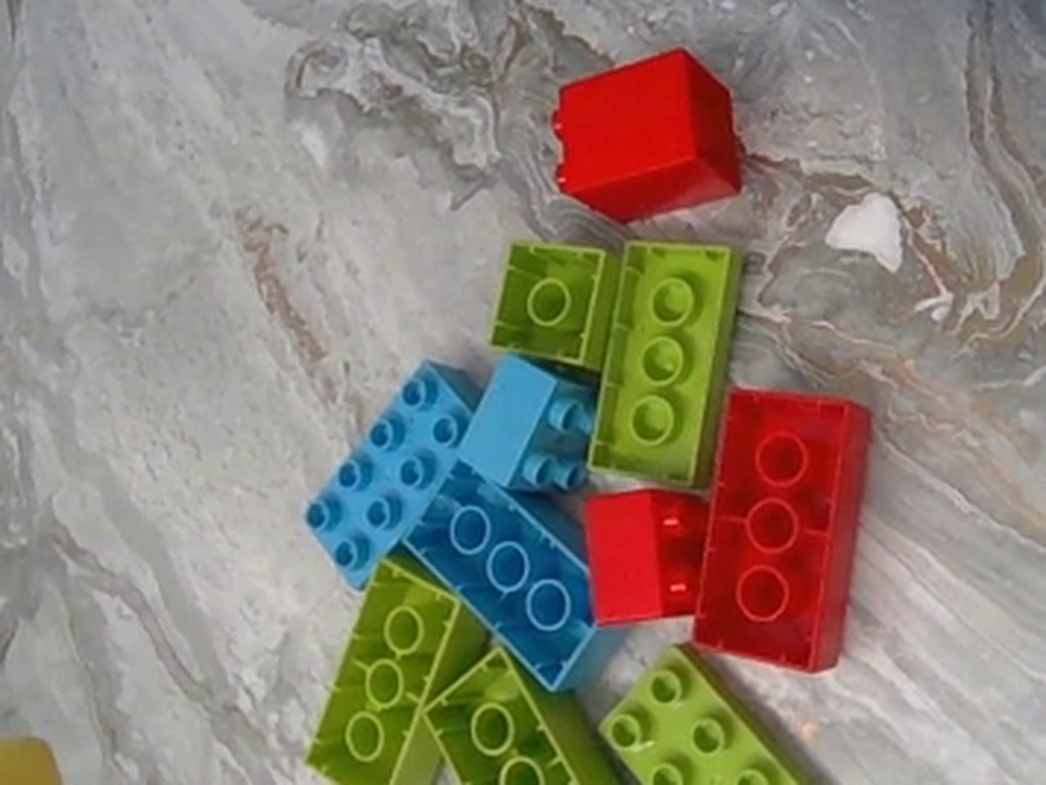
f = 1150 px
Does the red cube at x=643, y=534 surpass 1 centimetre in width?
Yep.
Camera distance of the small red plastic brick at x=648, y=127? Answer in a sentence.
It's 29.8 centimetres away.
To pick up the small red plastic brick at x=648, y=127, how wide is it across? Tell me briefly.
Around 4.8 centimetres across.
